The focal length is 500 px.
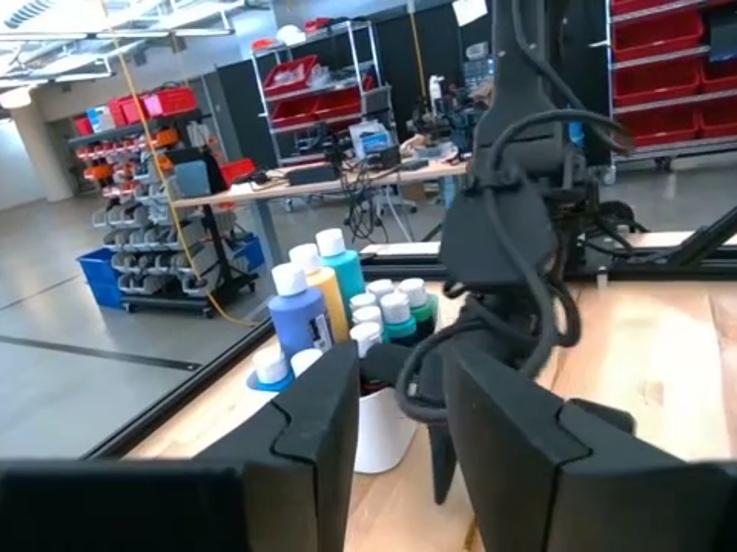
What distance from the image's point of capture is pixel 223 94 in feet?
16.92

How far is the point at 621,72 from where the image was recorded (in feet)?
12.45

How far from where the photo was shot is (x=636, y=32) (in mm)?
3632

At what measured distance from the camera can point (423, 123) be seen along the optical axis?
2.19 m

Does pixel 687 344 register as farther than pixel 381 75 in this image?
No

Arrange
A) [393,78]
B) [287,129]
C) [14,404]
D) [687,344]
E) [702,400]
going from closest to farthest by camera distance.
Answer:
[702,400], [687,344], [14,404], [393,78], [287,129]

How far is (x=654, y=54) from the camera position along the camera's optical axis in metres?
3.62

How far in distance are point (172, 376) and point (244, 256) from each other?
3.736ft

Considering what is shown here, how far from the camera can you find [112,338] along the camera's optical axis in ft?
10.22

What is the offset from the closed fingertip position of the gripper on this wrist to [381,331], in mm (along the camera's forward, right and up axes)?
(358, 4, -32)

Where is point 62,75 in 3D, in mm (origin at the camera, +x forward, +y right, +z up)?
(5022, -3153, 2063)

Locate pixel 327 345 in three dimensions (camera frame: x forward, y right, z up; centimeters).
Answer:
(44.4, -3.7, -6.2)

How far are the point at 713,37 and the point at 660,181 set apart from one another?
1001mm

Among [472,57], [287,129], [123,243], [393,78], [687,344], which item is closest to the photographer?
[687,344]

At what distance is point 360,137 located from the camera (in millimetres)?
2478

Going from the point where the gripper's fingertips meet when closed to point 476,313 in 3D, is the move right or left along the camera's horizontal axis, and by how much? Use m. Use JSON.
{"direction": "right", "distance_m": 0.060}

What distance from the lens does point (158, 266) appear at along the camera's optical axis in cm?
316.0

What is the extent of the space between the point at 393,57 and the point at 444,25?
50.1cm

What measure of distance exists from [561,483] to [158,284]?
11.489 ft

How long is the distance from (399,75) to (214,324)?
2.77 m

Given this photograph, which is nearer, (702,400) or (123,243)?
(702,400)

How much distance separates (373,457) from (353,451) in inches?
13.09

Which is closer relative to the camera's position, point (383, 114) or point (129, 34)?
point (383, 114)

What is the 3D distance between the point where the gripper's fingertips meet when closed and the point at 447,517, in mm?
299

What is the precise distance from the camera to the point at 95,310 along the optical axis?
12.157 feet

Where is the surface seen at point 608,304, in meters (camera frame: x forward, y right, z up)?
(0.604, 0.290, -0.034)

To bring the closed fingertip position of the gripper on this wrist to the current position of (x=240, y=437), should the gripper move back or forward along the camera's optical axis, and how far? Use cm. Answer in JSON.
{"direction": "back", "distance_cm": 4.5}
